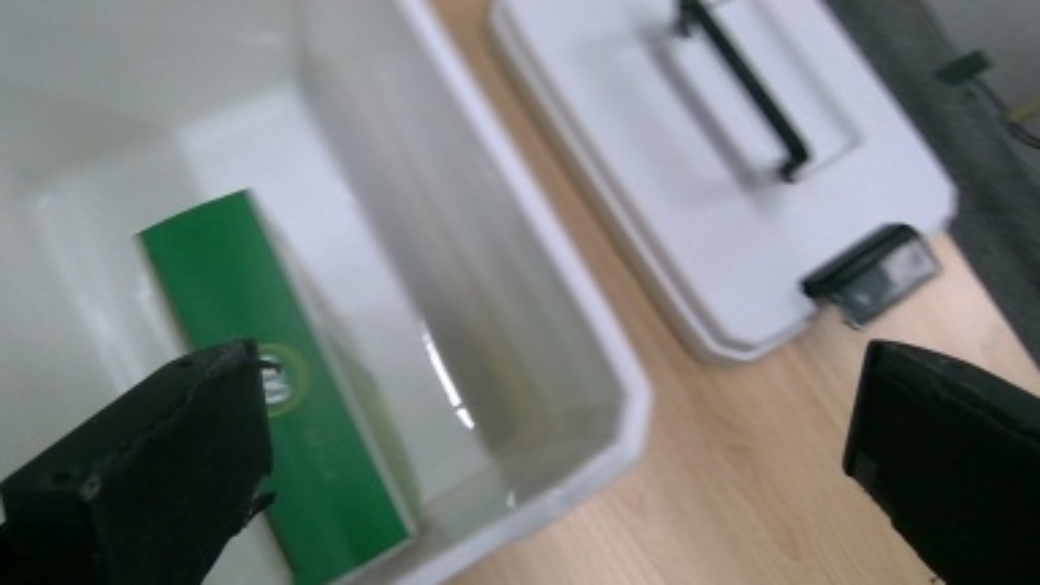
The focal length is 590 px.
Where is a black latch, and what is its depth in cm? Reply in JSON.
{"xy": [868, 272], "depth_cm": 29.0}
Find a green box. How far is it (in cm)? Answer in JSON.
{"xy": [234, 272], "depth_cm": 13.7}
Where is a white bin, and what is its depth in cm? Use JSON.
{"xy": [599, 366], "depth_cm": 16.9}
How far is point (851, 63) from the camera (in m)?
0.329
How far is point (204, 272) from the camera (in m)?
0.136
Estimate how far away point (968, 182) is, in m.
1.138
